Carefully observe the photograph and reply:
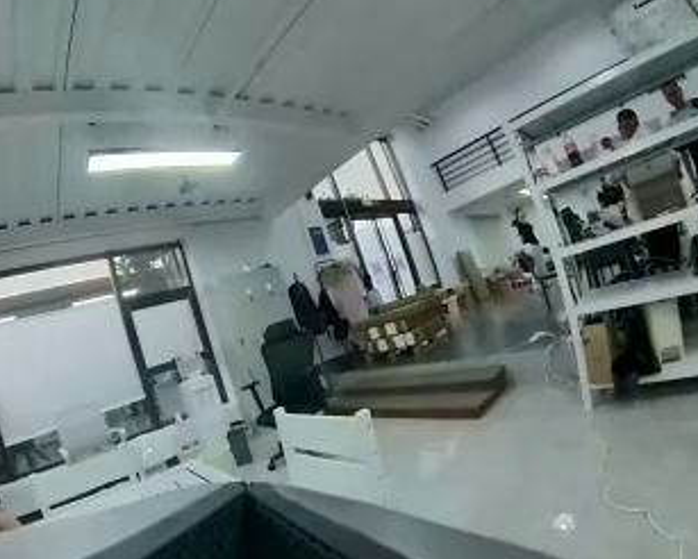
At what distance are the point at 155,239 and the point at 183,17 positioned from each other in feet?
9.47

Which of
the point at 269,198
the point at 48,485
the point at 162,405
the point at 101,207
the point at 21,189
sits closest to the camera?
the point at 48,485

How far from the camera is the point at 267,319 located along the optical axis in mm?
3867

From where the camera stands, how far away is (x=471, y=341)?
4.00 m

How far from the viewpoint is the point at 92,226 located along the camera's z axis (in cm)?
304.0

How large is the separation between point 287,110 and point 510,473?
3.07 meters

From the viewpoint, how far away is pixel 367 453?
74.0 cm

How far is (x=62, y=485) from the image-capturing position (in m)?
0.76

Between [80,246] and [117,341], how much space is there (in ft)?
3.96

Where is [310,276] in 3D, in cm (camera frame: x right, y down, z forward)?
(-57.6, -5.7, 523.0)

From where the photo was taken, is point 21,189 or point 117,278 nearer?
point 21,189

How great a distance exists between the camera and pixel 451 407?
8.818 ft

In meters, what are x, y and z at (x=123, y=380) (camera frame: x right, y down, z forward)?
(-2.468, 1.118, 3.152)

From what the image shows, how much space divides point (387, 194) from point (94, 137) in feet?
19.17

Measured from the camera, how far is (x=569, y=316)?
2139 mm

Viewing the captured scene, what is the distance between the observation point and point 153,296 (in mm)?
3667

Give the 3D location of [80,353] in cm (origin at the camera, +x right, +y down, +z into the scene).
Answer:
(-284.7, 76.3, 288.4)

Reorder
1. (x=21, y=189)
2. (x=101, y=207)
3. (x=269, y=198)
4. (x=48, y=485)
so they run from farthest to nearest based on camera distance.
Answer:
(x=269, y=198)
(x=101, y=207)
(x=21, y=189)
(x=48, y=485)

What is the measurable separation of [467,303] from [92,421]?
7364mm

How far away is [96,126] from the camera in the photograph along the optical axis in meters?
1.96

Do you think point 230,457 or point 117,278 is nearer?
point 230,457

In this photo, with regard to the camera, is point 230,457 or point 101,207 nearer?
point 230,457

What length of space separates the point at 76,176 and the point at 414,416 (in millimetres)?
3658
